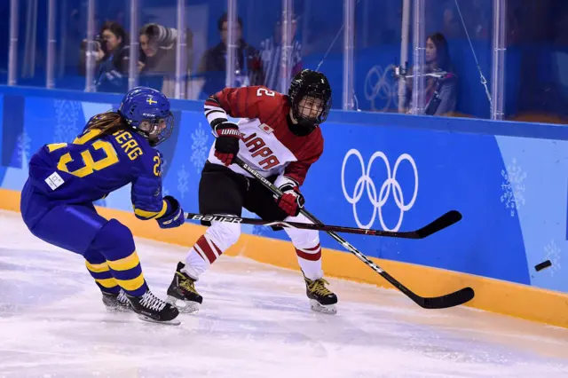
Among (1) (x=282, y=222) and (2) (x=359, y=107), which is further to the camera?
(2) (x=359, y=107)

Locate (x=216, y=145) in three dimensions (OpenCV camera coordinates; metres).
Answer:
(-0.26, -0.17, 8.23)

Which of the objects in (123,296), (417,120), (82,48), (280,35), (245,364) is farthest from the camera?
(82,48)

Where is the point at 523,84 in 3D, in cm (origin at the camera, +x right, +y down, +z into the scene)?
(104, -45, 925)

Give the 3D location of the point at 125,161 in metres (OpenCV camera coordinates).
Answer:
(-0.56, -0.10, 7.50)

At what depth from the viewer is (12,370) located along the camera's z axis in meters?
6.33

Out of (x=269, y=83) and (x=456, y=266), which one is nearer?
(x=456, y=266)

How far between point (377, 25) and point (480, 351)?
3.56 metres

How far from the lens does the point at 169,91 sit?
43.8 feet

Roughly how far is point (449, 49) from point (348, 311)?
178 cm

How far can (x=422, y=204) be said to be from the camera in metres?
9.67

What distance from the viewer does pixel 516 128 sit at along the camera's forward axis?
29.0ft

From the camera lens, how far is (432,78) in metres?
10.2

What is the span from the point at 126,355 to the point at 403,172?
129 inches

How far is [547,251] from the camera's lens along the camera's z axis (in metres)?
8.51

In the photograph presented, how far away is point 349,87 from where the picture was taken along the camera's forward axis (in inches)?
435

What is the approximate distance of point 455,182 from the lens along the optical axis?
9391mm

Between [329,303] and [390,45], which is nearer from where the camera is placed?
[329,303]

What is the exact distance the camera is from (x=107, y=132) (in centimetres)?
759

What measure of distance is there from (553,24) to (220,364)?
2.89 metres

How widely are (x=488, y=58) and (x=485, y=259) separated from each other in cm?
105

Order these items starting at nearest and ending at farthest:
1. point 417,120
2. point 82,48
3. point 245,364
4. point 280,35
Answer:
1. point 245,364
2. point 417,120
3. point 280,35
4. point 82,48

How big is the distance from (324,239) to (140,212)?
3.18 meters
